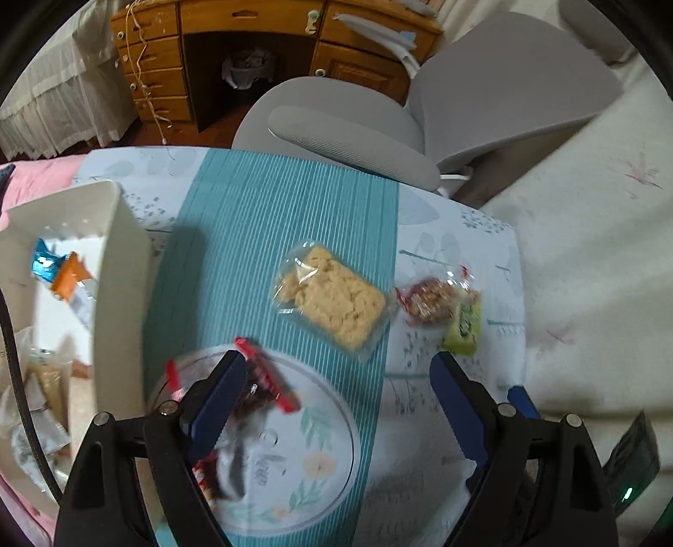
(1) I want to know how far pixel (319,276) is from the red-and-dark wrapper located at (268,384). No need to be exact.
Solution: Somewhere around 0.10 m.
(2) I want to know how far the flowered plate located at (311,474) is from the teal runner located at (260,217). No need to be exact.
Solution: Somewhere around 0.25 m.
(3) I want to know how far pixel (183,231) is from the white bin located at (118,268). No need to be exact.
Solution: Somewhere around 0.09 m.
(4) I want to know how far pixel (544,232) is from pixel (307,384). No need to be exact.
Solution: Somewhere around 0.36 m.
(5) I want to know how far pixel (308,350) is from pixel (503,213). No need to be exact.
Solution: Somewhere around 0.35 m.
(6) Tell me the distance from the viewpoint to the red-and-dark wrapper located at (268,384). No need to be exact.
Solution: Around 0.20 m.
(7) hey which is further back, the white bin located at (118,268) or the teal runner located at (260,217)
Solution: The teal runner is farther.
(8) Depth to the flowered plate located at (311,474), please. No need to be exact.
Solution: That's 0.19 m.
